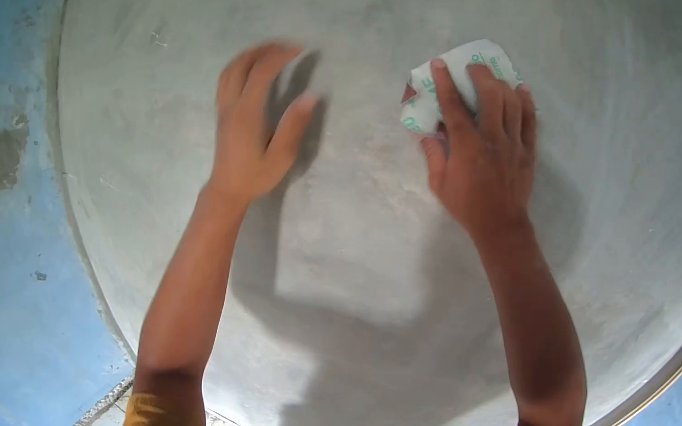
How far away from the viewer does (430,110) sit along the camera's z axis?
0.808 feet

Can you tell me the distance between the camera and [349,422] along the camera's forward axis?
0.640 metres

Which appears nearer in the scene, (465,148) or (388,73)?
(465,148)

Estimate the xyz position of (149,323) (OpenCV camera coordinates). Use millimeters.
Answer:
(-216, 126, 246)

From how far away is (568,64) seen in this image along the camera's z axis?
186 mm

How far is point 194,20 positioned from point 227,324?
0.561 metres

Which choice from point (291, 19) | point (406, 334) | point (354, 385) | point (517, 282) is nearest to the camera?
point (517, 282)

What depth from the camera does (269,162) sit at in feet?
0.816

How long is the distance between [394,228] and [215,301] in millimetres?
223

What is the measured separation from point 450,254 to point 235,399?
98.0 cm

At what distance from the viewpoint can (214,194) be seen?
0.244m

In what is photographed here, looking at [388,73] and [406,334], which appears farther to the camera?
[406,334]

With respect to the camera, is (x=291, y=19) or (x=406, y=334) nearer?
(x=291, y=19)

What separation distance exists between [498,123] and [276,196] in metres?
0.266

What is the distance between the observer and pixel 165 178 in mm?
390

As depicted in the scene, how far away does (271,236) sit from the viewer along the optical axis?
38.3cm

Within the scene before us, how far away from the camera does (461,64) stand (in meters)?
0.222

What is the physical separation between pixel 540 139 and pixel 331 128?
225 mm

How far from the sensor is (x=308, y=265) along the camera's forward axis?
388 millimetres

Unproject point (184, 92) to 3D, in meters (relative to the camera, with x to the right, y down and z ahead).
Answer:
(-0.214, -0.164, 0.314)

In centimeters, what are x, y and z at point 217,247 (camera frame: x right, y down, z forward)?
(-12.3, 3.5, 26.0)

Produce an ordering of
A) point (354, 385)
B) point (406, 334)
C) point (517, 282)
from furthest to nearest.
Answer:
point (354, 385)
point (406, 334)
point (517, 282)

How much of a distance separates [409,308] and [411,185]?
18.4 centimetres
